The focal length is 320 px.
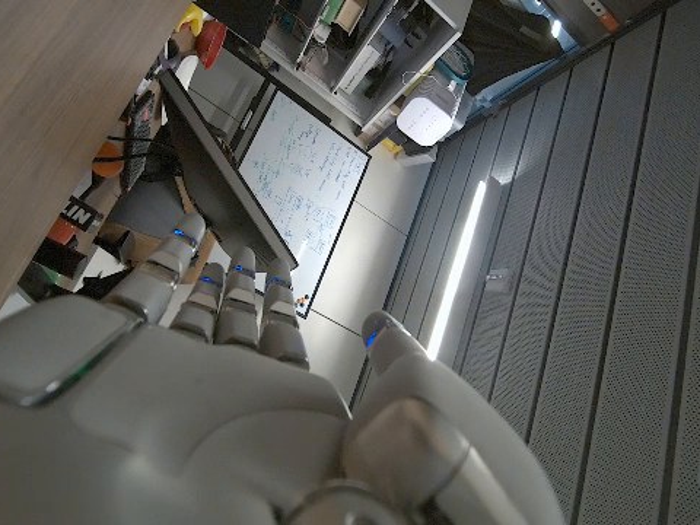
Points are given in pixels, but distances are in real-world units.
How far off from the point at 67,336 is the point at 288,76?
2.609m

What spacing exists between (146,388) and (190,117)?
22.04 inches

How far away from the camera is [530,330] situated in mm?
1637

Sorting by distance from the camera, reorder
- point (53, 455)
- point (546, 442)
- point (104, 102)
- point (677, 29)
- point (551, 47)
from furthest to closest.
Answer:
point (551, 47) → point (677, 29) → point (546, 442) → point (104, 102) → point (53, 455)

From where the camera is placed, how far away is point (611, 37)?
1981 mm

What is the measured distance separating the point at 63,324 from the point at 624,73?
7.975ft

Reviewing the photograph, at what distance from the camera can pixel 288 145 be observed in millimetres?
2139

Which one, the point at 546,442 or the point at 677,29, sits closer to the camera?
the point at 546,442

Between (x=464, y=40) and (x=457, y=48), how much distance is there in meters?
0.180

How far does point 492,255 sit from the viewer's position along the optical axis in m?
2.013

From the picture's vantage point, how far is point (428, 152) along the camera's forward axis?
2.727 meters

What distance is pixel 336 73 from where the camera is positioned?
239.4 cm

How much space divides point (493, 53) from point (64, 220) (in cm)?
257.7

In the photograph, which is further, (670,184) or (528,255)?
(528,255)

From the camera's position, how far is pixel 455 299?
77.92 inches

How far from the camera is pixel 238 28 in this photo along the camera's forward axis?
0.834 metres

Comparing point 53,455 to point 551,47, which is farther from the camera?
point 551,47

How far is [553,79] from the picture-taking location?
7.376 feet

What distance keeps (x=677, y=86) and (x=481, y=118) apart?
1194 mm

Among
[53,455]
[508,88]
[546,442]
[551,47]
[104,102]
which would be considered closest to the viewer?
[53,455]

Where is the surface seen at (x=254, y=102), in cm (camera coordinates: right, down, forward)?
(-64.0, -97.2, 208.1)

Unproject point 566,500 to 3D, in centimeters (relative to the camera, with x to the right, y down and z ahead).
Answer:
(74.7, 77.7, 124.0)

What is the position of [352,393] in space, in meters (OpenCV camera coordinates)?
(0.000, 0.938, 2.512)
